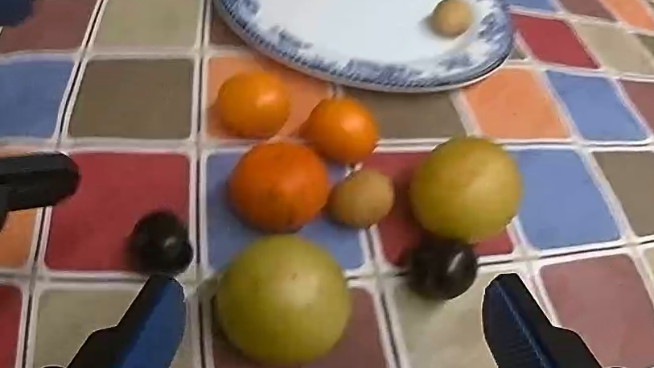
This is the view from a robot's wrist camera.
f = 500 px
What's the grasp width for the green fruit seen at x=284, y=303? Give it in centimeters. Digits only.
4.8

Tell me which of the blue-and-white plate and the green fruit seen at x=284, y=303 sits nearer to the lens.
green fruit

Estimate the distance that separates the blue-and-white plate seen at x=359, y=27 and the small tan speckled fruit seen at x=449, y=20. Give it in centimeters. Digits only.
6.1

